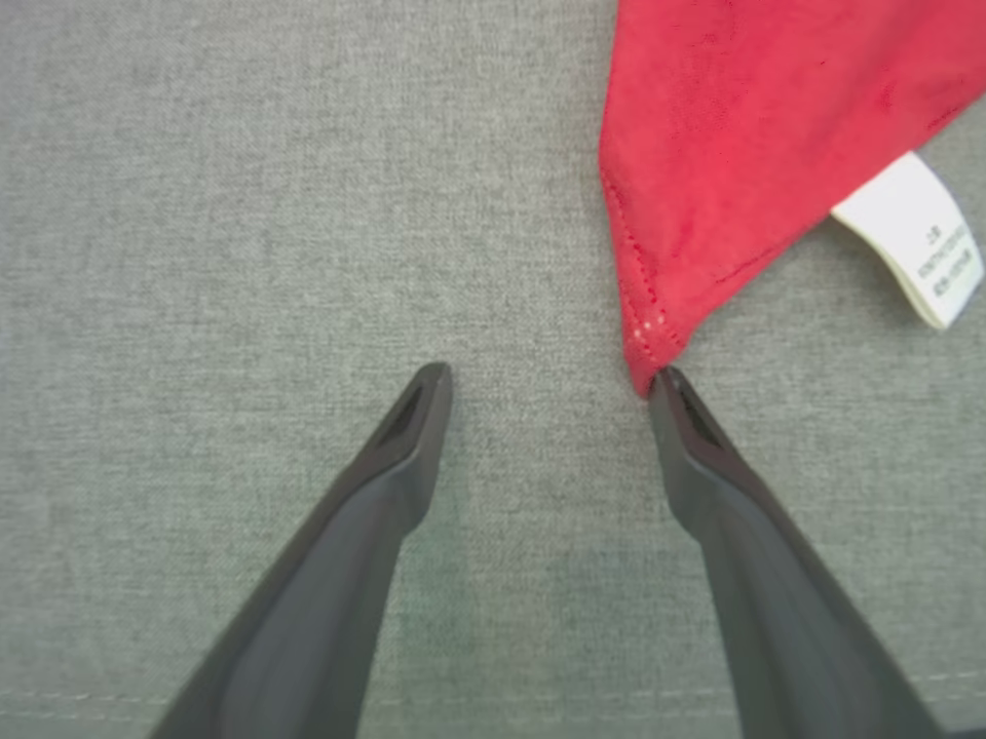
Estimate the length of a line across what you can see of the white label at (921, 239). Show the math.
Physical size ≈ 3.2 cm
Edge pixels: (871, 181), (971, 296)
Size in the image = √((971 − 871)² + (296 − 181)²) = 152 px
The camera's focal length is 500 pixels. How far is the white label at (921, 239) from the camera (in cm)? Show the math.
Depth = focal length × physical size ÷ size in the image = 500 × 3.2 ÷ 152 = 10.5 cm
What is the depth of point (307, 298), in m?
0.110
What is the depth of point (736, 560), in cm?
6.8
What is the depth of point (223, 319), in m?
0.109
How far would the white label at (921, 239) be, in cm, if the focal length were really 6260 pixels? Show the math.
Depth = focal length × physical size ÷ size in the image = 6260 × 3.2 ÷ 152 = 131.8 cm
